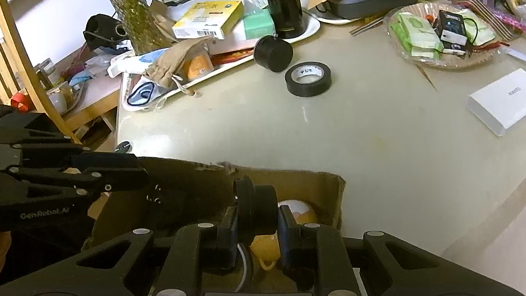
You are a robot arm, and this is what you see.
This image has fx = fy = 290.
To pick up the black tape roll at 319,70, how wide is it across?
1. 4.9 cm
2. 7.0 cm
2
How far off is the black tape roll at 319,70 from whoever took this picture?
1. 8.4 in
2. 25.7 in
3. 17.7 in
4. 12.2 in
3
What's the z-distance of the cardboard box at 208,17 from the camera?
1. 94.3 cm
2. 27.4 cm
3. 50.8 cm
3
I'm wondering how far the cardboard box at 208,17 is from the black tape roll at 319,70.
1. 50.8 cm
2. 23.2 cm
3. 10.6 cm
2
